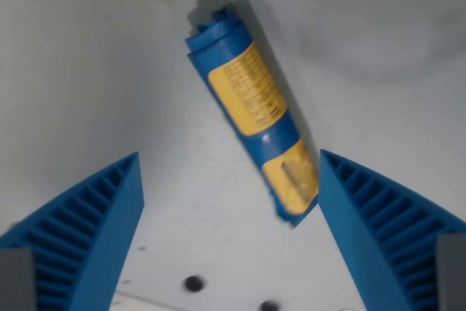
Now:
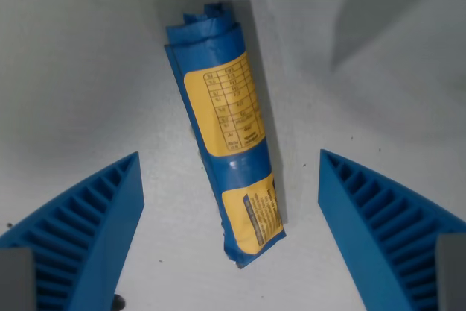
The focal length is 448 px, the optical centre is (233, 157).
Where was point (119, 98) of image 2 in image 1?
[160, 106]
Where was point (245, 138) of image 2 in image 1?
[270, 113]
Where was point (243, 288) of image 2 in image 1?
[302, 247]
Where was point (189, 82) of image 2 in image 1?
[213, 78]
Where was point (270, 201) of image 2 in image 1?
[305, 163]
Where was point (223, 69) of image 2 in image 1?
[238, 60]
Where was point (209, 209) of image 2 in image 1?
[256, 184]
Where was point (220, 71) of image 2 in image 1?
[236, 63]
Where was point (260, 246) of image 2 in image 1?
[306, 205]
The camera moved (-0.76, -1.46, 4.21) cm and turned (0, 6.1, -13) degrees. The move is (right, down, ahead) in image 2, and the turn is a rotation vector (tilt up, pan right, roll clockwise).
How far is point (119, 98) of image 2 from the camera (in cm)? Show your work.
Same point in image 1: (160, 106)
Lens distortion: small
Corrected for the turn = (160, 106) rotated by (0, -6.1, 13) degrees = (124, 84)
Disparity in y = 84 - 98 = -14 px
Pixels from centre = 84 - 157 = -73 px
Depth = (focal length × move down - pixels from centre × move ahead) / disparity = (448 × (-1.46) - (-73) × 4.21) / (-14) = (-654.08 - (-307.33)) / (-14) = -346.75 / (-14) = 24.8 cm
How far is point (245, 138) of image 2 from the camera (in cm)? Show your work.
Same point in image 1: (270, 113)
Lens distortion: small
Corrected for the turn = (270, 113) rotated by (0, -6.1, 13) degrees = (232, 117)
Disparity in y = 117 - 138 = -21 px
Pixels from centre = 117 - 157 = -40 px
Depth = (focal length × move down - pixels from centre × move ahead) / disparity = (448 × (-1.46) - (-40) × 4.21) / (-21) = (-654.08 - (-168.4)) / (-21) = -485.68 / (-21) = 23.1 cm
